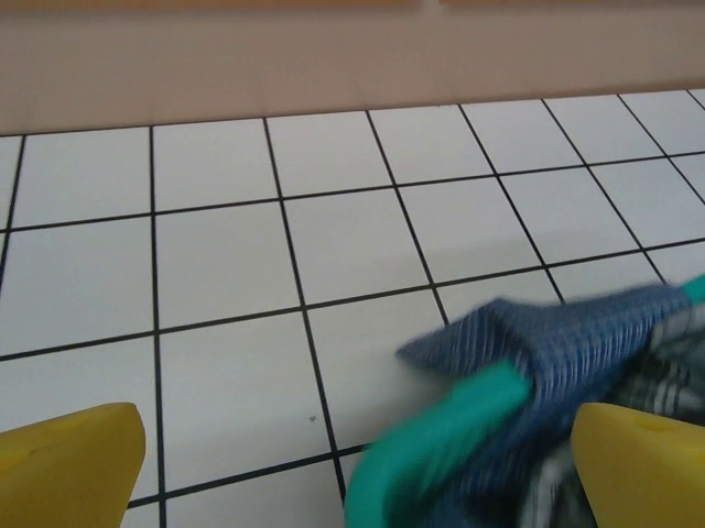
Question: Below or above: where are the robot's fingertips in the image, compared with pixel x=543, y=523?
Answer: above

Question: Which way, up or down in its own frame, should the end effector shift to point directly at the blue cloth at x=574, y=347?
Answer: down

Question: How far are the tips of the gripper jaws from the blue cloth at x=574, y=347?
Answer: approx. 14.6 centimeters

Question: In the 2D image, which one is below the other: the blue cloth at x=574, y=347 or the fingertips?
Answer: the fingertips

